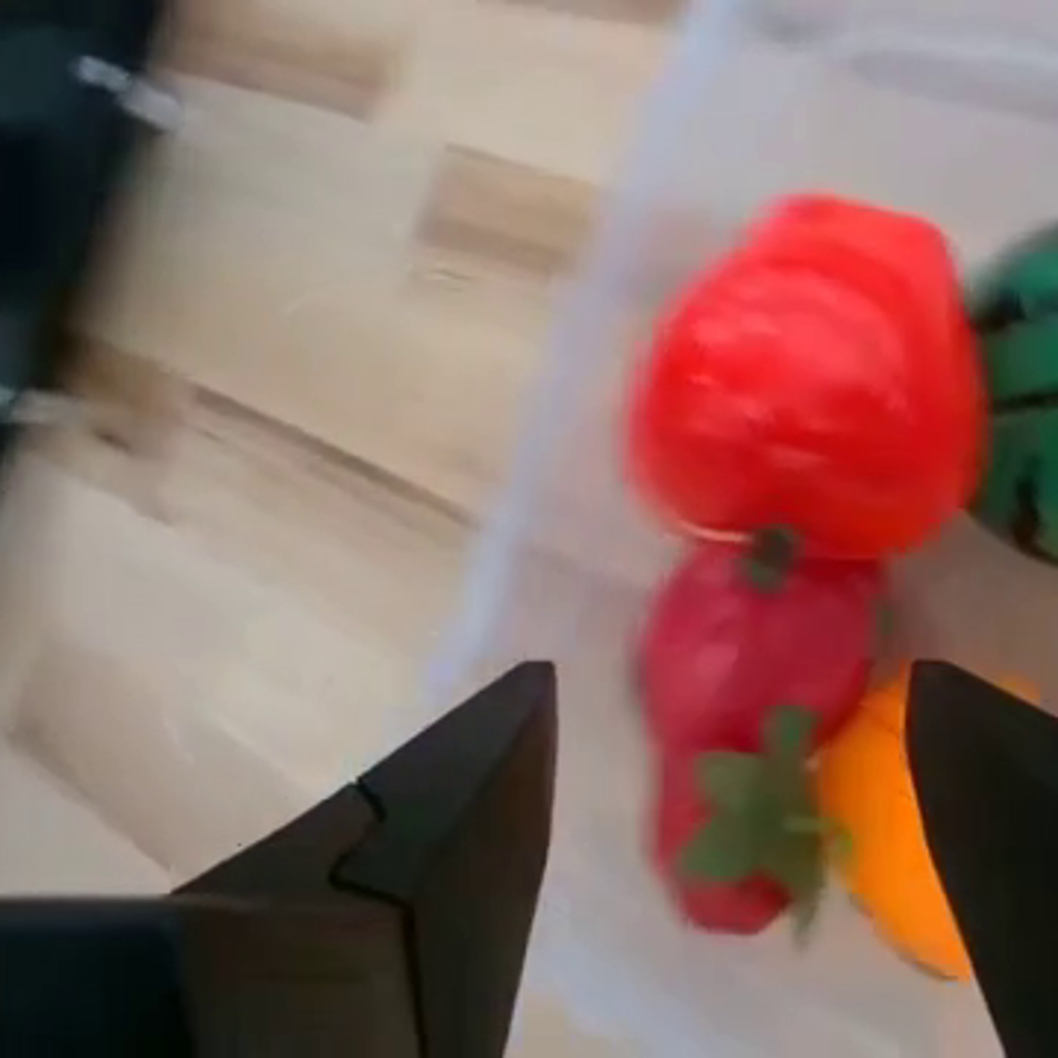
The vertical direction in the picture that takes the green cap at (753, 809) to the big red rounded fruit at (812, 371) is up.
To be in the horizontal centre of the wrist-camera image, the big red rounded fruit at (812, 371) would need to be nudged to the left.
